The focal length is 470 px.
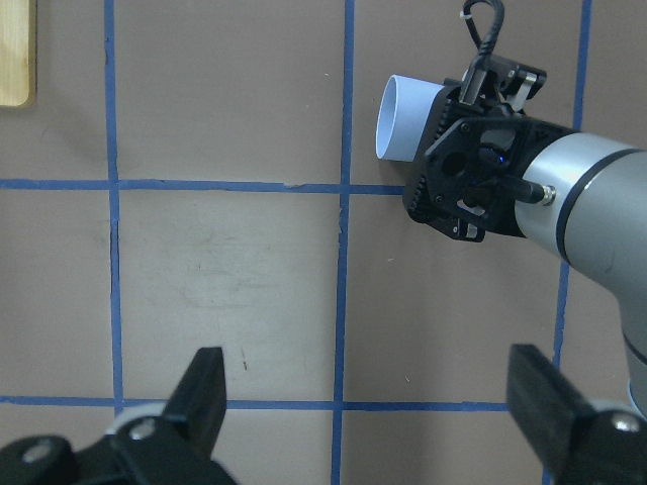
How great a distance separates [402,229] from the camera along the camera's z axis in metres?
0.499

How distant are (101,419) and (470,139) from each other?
47.2cm

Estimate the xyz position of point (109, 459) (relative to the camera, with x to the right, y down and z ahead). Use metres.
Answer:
(-0.044, 0.044, 0.096)

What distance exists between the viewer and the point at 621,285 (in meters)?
0.219

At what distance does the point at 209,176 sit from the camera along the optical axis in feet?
1.612

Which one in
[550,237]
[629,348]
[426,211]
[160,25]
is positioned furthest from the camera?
[160,25]

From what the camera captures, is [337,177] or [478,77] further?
[337,177]

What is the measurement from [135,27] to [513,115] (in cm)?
39.1

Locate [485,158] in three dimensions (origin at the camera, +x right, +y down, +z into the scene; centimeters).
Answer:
(9.8, -5.3, 28.7)

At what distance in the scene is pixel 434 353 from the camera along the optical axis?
19.96 inches

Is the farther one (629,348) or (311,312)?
(311,312)

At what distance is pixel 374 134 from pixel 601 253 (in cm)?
30.0

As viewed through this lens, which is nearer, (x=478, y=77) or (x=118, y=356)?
(x=478, y=77)

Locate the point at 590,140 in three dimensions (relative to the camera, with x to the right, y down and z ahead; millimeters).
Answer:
(149, -58, 263)

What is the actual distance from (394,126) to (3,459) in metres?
0.370

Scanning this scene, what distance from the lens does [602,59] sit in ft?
1.620

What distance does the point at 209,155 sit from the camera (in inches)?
19.29

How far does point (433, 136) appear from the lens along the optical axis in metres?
0.337

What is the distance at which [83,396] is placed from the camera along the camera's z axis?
504 mm

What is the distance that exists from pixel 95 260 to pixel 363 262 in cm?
28.3

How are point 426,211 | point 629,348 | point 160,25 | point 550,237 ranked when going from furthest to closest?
point 160,25
point 426,211
point 550,237
point 629,348

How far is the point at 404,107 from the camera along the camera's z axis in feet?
1.317

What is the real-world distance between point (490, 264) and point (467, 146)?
0.824ft
